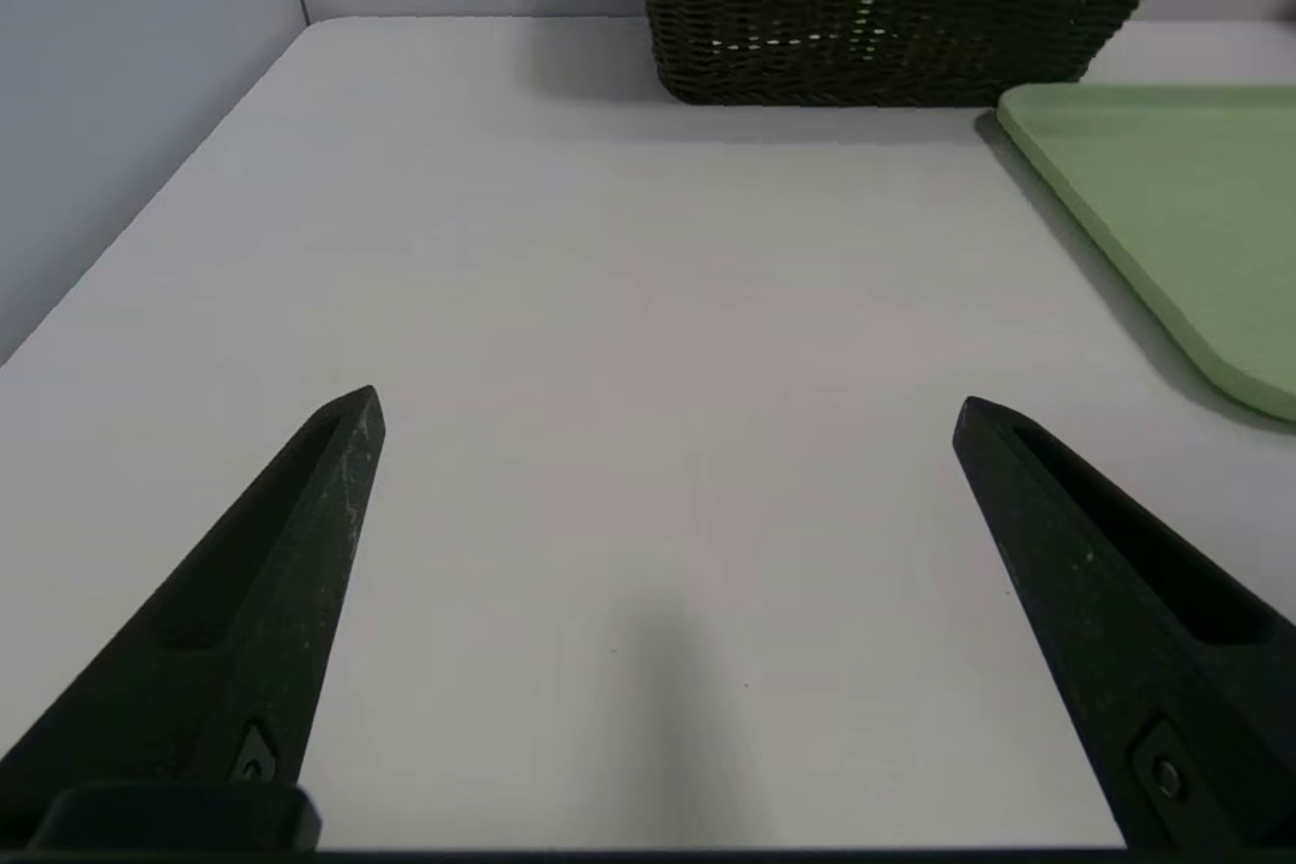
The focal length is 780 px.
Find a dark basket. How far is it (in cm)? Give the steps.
Pixel: (885, 53)
Opposite edges: (653, 53), (1097, 53)
Span in the image = 1097 - 653 = 444 px
Actual span ≈ 23.9 cm
Distance from the camera = focal length × actual span / span in the image = 780 × 23.9 / 444 = 42.0 cm
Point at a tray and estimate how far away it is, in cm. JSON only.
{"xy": [1245, 217], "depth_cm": 34.4}
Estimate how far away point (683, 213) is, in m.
0.353
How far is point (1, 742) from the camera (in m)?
0.178
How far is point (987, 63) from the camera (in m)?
0.413
